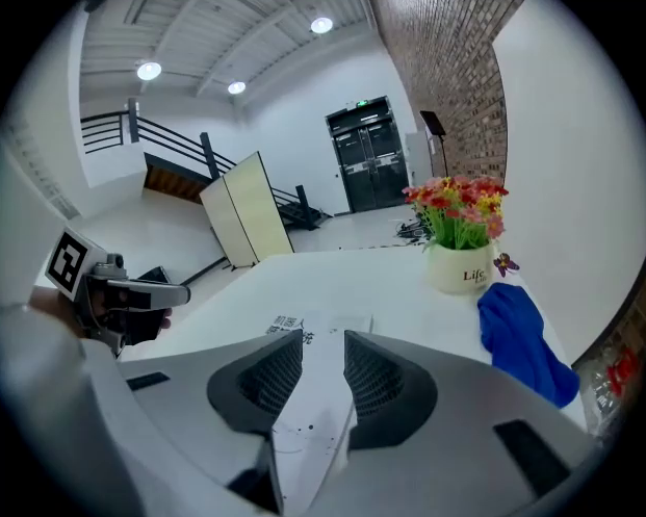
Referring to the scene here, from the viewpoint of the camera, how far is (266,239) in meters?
2.591

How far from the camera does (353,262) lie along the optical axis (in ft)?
1.393

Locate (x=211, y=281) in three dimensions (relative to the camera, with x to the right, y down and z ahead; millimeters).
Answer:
(-2443, 510, 3004)

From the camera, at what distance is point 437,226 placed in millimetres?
237

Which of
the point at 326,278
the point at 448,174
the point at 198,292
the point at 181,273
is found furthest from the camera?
the point at 181,273

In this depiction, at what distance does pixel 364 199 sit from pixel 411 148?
2.135 metres

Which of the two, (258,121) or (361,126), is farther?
(258,121)

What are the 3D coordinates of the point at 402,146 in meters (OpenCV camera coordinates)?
(2.258, -3.193, 3.617)

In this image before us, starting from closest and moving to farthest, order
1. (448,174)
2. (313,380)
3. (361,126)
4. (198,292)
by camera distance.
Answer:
1. (313,380)
2. (448,174)
3. (198,292)
4. (361,126)

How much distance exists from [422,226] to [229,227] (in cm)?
342.5

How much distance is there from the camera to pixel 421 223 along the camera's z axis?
2292mm

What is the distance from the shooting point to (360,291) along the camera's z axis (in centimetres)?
30.9

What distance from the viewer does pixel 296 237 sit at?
4.150 metres

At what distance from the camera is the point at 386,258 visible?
0.392 metres

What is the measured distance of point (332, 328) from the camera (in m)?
0.246

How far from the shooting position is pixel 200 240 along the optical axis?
11.885 ft

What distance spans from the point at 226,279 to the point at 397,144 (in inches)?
218.75

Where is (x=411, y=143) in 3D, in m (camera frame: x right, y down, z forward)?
(2.030, -2.637, 2.822)

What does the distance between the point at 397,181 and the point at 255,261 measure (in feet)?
14.613

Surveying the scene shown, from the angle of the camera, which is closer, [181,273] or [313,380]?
[313,380]

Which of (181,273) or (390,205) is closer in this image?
(181,273)

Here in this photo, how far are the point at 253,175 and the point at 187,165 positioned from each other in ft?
9.385

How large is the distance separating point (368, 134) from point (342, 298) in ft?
17.292
